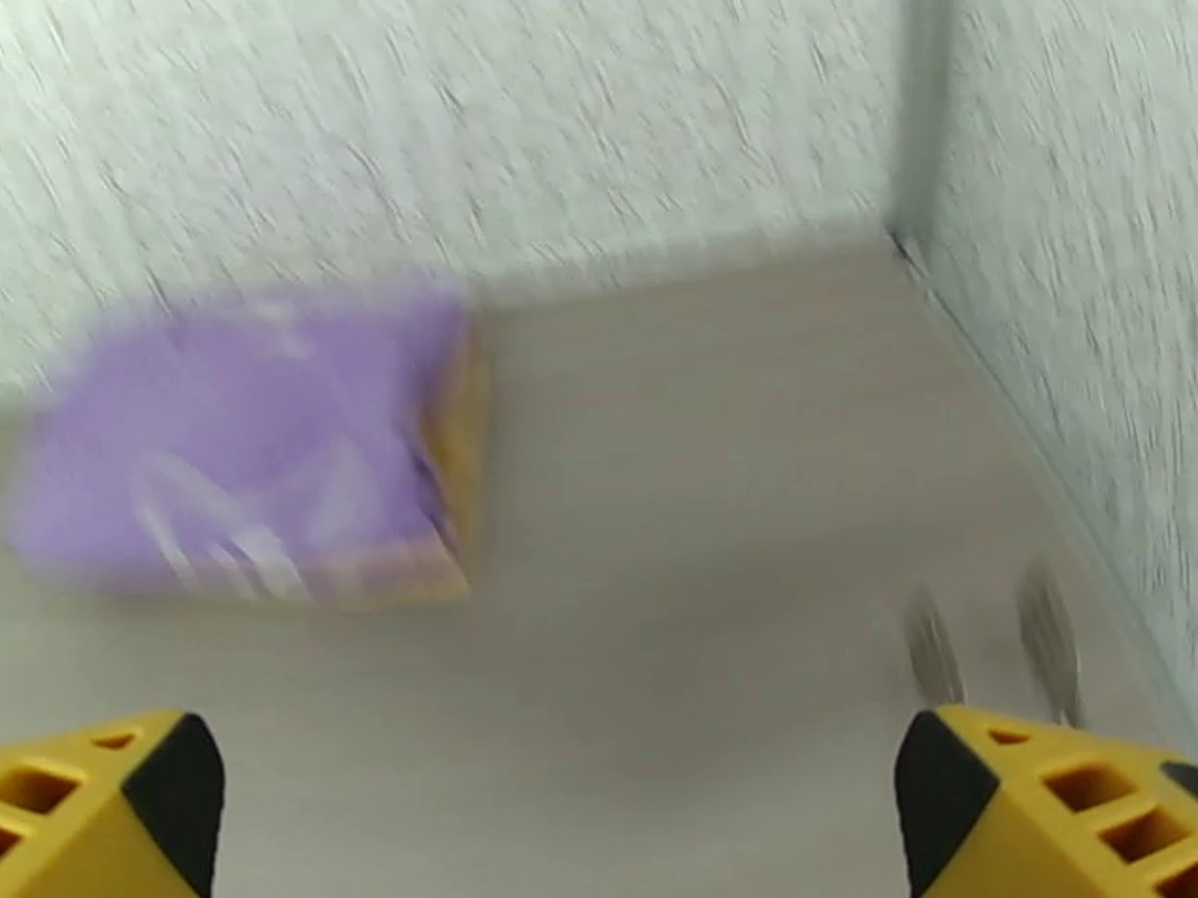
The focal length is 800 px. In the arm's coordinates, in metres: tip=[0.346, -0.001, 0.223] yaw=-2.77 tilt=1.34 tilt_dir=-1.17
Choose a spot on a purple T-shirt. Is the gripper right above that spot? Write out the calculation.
Purple T-shirt: at (249, 446)
Where the gripper would land: below the picture
Offset right in the picture ≈ -0.182 m
Offset up in the picture ≈ 0.219 m
Picture right, in the arm's axes = (cos(yaw), sin(yaw)) = (cos(-2.77), sin(-2.77)) = (-0.932, -0.363)
Picture up, in the arm's axes = (-sin(yaw), cos(yaw)) = (0.363, -0.932)
Move = offset right * picture right + offset up * picture up = -0.182 * (-0.932, -0.363) + 0.219 * (0.363, -0.932) = (0.249, -0.138) m
New position = tip + move = (0.346, -0.001) + (0.249, -0.138) = (0.595, -0.139) m
Distance to move = sqrt(0.249^2 + (-0.138)^2) = 0.285 m
Lined up (within 0.02 m)? 0.285 >= 0.02, so no
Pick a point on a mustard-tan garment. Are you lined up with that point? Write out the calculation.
Mustard-tan garment: at (468, 459)
Where the gripper would land: below the picture
Offset right in the picture ≈ -0.088 m
Offset up in the picture ≈ 0.253 m
Picture right, in the arm's axes = (cos(yaw), sin(yaw)) = (cos(-2.77), sin(-2.77)) = (-0.932, -0.363)
Picture up, in the arm's axes = (-sin(yaw), cos(yaw)) = (0.363, -0.932)
Move = offset right * picture right + offset up * picture up = -0.088 * (-0.932, -0.363) + 0.253 * (0.363, -0.932) = (0.174, -0.204) m
New position = tip + move = (0.346, -0.001) + (0.174, -0.204) = (0.520, -0.205) m
Distance to move = sqrt(0.174^2 + (-0.204)^2) = 0.268 m
Lined up (within 0.02 m)? 0.268 >= 0.02, so no
